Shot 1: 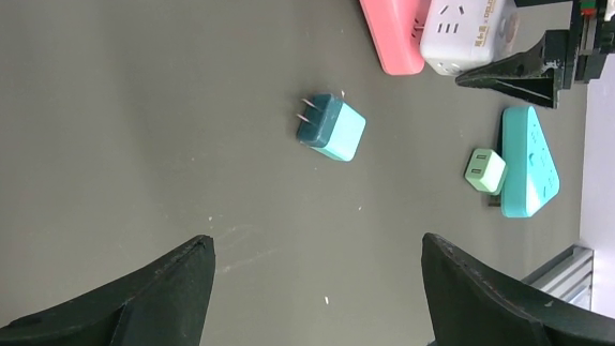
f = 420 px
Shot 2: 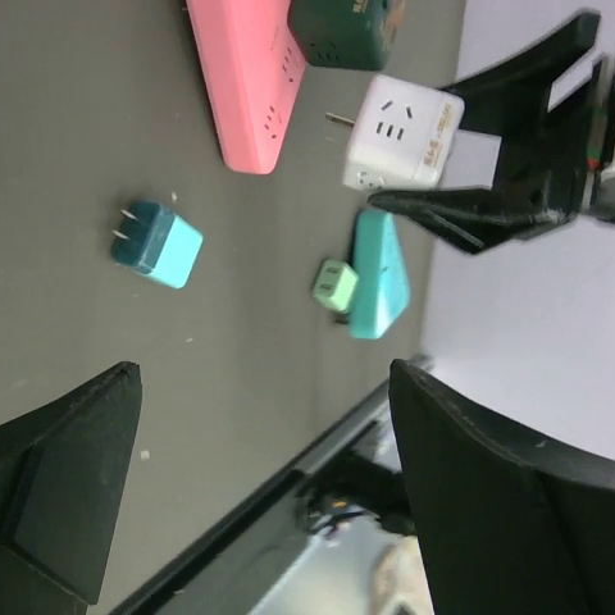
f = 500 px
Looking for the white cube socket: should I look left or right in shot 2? Right
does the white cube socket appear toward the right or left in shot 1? Right
